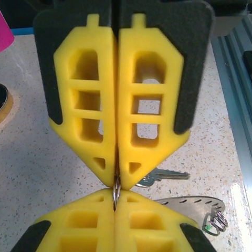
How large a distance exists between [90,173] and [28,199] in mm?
97

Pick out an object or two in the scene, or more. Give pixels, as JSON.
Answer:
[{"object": "silver key", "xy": [162, 175]}, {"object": "flat grey keyring", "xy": [191, 202]}]

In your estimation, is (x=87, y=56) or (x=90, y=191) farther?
(x=90, y=191)

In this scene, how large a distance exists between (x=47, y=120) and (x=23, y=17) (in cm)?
51.0

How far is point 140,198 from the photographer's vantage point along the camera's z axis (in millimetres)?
80

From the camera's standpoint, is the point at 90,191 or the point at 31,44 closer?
the point at 90,191

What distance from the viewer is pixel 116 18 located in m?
0.07

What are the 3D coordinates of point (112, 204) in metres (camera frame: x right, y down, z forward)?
(-0.005, 0.029, 0.075)

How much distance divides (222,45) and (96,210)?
53.3cm

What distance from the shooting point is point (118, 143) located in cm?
7.7

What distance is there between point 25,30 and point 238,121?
72.4cm

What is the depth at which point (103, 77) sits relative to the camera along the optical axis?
0.07 meters

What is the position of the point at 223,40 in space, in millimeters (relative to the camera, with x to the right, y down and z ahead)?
(234, -207, 508)

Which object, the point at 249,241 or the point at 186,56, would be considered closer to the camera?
the point at 186,56

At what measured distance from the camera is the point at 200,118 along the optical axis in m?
0.36

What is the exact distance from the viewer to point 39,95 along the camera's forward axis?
444mm

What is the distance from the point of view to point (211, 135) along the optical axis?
33.7cm

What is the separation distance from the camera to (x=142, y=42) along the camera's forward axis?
0.202 feet
